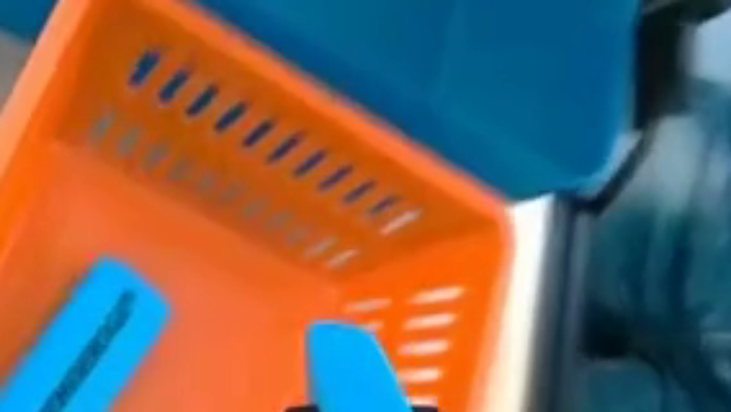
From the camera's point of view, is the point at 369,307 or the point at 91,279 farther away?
the point at 369,307
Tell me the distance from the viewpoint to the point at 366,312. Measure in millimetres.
roughly 225 millimeters
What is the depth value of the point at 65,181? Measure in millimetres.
roughly 200 millimeters
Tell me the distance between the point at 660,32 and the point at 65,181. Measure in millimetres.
roughly 198 millimeters
